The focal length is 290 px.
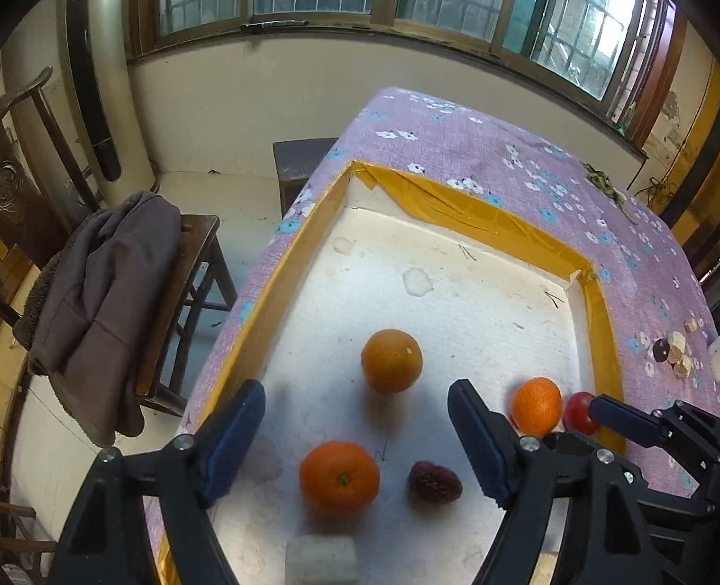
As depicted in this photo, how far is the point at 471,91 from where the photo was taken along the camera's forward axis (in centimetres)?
91.6

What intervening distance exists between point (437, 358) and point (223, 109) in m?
1.53

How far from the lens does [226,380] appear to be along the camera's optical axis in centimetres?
10.0

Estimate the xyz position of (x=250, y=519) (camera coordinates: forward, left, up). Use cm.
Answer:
(9.9, 5.2, -10.6)

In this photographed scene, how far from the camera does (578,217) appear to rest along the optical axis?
12.70 inches

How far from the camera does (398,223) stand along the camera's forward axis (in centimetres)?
22.8

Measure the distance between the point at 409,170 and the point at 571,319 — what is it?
0.22 metres

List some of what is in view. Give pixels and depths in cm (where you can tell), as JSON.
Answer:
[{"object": "red date", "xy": [435, 482], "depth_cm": 11.2}, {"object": "brown coat", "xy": [99, 281]}, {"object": "yellow-rimmed tray", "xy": [460, 214], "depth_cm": 21.4}, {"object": "dull orange", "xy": [391, 360], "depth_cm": 12.9}, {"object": "pale block", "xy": [321, 559]}]

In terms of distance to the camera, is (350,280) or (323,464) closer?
(323,464)

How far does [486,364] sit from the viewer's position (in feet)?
0.56

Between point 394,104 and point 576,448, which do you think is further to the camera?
point 394,104

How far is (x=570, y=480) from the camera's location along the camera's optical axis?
5.2 centimetres

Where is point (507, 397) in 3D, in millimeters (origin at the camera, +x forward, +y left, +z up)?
(159, -94, -65)

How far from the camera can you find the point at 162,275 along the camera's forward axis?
0.46 metres

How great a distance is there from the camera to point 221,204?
4.419ft

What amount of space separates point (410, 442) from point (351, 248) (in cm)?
13.1

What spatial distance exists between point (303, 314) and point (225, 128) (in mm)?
1515

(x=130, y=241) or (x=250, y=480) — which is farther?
(x=130, y=241)
